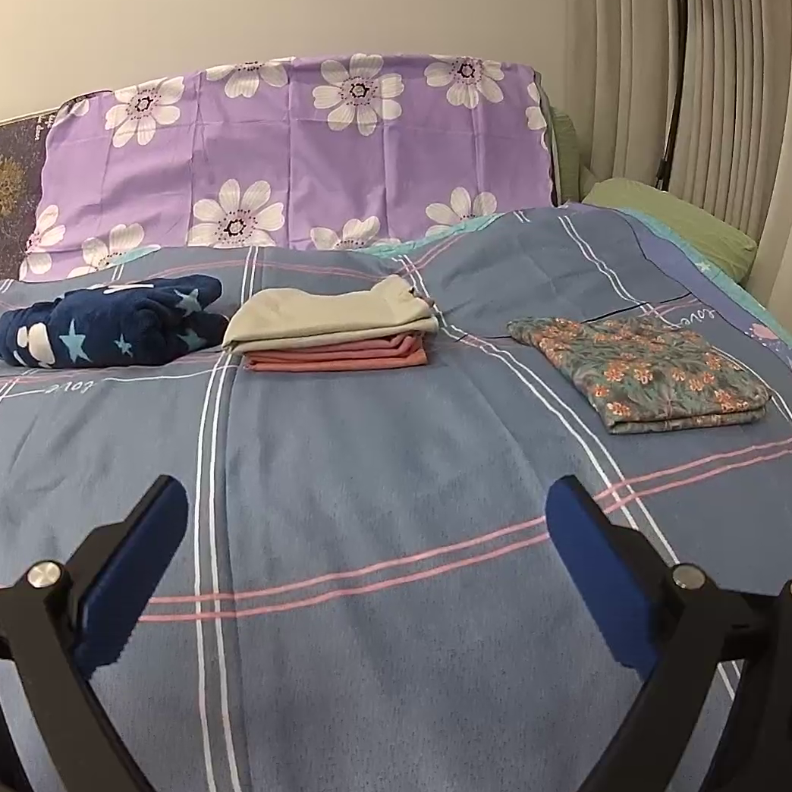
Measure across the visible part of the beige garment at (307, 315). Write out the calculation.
Physical size ≈ 21.8 cm
Endpoints: (229, 324), (427, 303)
Apparent size = √((427 - 229)² + (324 - 303)²) = 199 px
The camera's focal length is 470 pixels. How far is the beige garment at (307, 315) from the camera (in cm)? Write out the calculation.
Distance from the camera = focal length × physical size / apparent size = 470 × 21.8 / 199 = 51.5 cm
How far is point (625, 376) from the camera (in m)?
0.39
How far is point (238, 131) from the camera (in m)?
1.07
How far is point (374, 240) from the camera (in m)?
1.08
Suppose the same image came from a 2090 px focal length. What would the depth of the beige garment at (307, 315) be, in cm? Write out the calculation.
Distance from the camera = focal length × physical size / apparent size = 2090 × 21.8 / 199 = 229.0 cm
